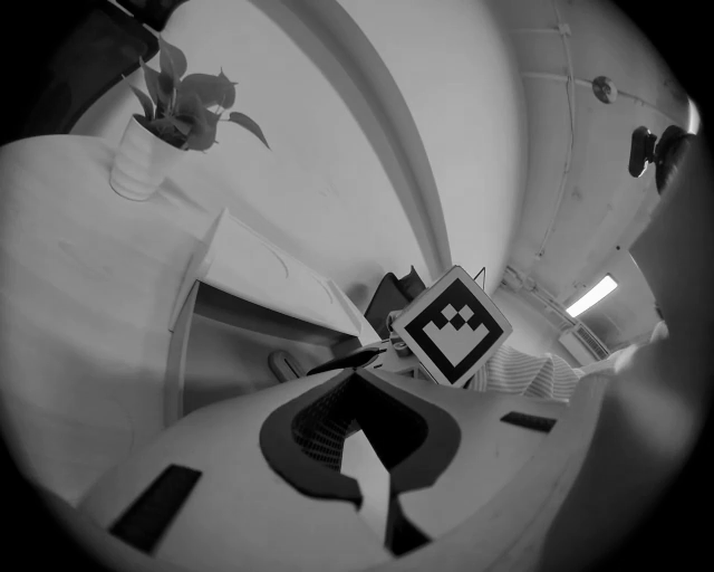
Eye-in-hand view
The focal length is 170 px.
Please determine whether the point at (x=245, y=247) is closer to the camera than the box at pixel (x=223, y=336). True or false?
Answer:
false
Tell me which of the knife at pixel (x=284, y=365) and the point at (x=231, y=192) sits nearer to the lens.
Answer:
the knife at pixel (x=284, y=365)
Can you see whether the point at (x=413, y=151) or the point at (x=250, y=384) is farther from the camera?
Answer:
the point at (x=413, y=151)
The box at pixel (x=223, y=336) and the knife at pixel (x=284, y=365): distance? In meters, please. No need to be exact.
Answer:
0.07 meters
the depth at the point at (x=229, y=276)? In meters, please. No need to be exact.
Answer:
0.12 meters
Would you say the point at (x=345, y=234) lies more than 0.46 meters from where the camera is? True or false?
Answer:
true
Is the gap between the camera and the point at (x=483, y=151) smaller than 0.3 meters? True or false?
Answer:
false
